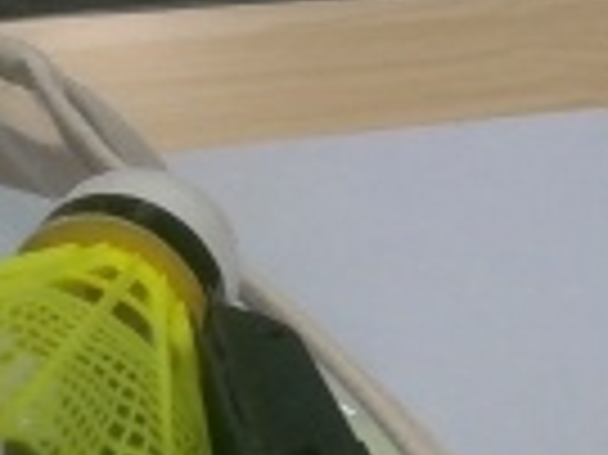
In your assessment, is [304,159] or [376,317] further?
[304,159]

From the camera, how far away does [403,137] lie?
1.518ft

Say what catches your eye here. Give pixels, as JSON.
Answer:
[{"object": "shuttlecock", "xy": [96, 353]}]

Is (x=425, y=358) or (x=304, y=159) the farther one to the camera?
(x=304, y=159)

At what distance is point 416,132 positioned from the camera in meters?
0.467

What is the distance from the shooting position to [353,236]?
1.383 feet

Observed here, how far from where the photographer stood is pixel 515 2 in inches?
22.86

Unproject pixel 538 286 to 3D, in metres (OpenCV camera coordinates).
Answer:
(0.094, 0.026, 0.437)

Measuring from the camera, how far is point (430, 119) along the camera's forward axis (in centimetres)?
50.8

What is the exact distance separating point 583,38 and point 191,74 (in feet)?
0.740

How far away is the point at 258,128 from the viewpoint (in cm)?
46.9

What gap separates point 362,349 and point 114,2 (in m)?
1.178

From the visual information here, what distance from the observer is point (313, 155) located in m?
0.439

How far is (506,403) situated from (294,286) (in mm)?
92

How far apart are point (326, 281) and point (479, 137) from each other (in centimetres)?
11.8

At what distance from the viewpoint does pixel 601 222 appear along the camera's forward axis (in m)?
0.471

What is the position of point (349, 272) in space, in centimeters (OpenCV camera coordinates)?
(1.6, 1.9, 41.0)
